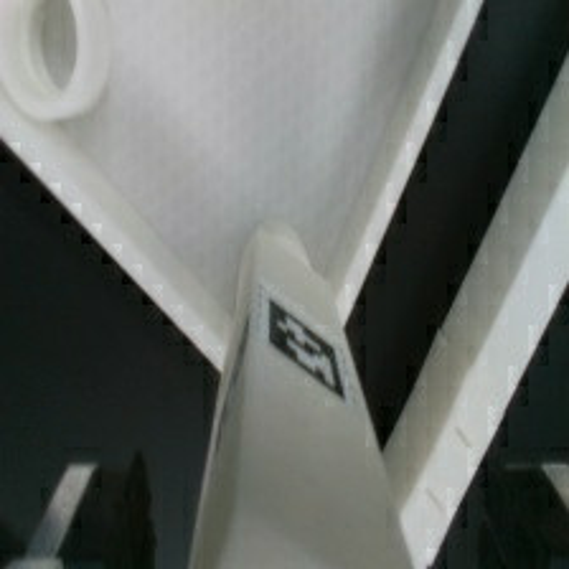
more distant of the point at column 308, row 326 / the point at column 156, row 328 = point at column 156, row 328
real distance the point at column 168, row 74 to the point at column 311, row 110 (centimeters) = 6.1
real distance the point at column 128, row 49 to the point at column 534, row 265 (centimeters) = 17.4
the point at column 168, row 74 depth estimate (centimeters) = 16.9
the point at column 275, row 133 depth estimate (centimeters) = 17.6
measured distance the point at column 275, row 133 to the point at column 308, row 326 (centimeters) = 8.0
the point at column 311, row 110 range from camera (centimeters) = 17.6
the point at column 128, row 49 observed depth (centimeters) = 16.5
